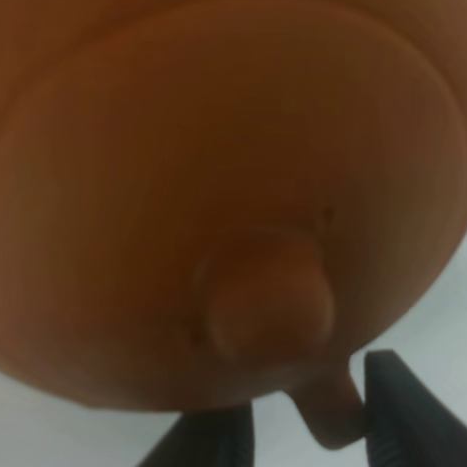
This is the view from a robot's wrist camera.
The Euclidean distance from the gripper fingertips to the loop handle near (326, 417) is 1.4 cm.
